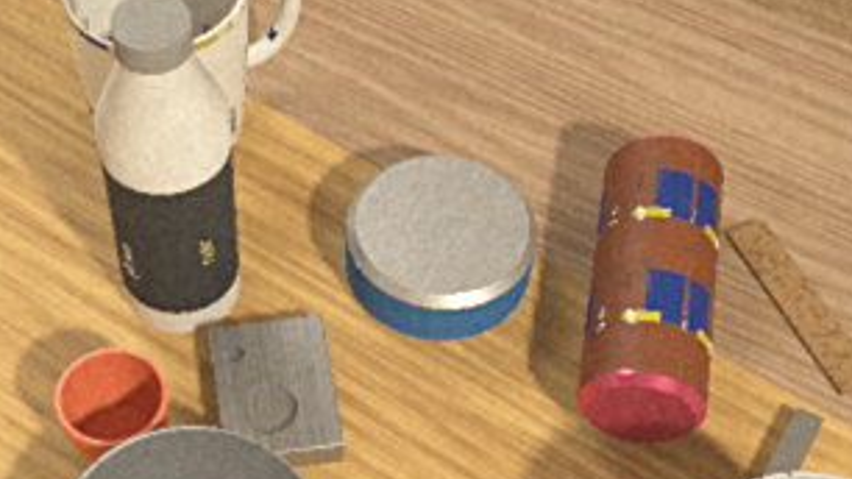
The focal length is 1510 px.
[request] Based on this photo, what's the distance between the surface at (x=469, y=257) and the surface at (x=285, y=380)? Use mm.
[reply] about 97 mm
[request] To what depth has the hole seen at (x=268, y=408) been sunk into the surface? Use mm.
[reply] about 5 mm
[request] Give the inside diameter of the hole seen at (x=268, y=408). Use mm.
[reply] about 25 mm
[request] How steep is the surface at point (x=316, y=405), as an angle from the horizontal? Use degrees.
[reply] about 0 degrees
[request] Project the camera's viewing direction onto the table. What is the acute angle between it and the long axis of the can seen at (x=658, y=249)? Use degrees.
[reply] about 4 degrees
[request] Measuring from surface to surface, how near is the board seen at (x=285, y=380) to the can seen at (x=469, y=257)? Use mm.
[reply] about 21 mm
